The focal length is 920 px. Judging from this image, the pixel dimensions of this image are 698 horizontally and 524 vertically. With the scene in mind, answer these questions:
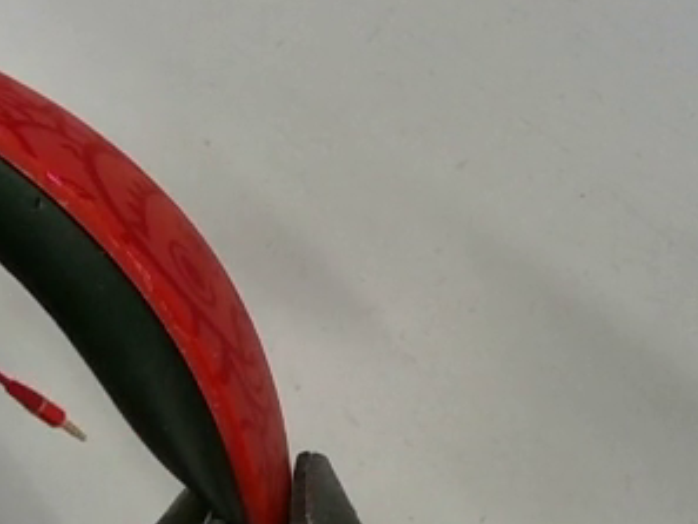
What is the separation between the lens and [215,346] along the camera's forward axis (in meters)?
0.114

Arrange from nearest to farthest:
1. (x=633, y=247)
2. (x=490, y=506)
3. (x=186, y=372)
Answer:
(x=186, y=372), (x=490, y=506), (x=633, y=247)

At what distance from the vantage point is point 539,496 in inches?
16.42

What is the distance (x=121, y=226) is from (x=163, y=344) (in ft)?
0.050

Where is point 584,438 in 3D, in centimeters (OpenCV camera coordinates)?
(10.8, 8.2, 42.4)

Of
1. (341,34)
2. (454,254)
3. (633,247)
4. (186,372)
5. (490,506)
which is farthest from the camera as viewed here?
(341,34)

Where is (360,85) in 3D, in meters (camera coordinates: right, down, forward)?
(0.006, -0.105, 0.574)

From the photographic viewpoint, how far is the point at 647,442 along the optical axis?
41.3cm

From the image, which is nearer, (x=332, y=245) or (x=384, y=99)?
(x=332, y=245)

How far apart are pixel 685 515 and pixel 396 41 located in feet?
1.078

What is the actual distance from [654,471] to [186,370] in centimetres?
34.3

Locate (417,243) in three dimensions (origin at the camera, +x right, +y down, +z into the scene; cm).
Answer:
(3.6, -0.9, 50.7)

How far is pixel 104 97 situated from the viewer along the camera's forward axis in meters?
0.654

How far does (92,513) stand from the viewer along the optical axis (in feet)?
1.627

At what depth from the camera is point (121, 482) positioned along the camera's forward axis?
49.8cm

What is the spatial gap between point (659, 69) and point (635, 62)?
1.4 centimetres

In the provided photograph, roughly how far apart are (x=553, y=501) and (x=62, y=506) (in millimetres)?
274

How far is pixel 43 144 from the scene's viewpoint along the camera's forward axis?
0.114m

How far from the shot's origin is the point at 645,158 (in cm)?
48.3

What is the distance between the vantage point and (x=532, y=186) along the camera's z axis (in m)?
0.498

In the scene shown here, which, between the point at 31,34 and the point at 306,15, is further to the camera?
the point at 31,34

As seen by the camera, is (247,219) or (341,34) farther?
(341,34)

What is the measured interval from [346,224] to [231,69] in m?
0.160
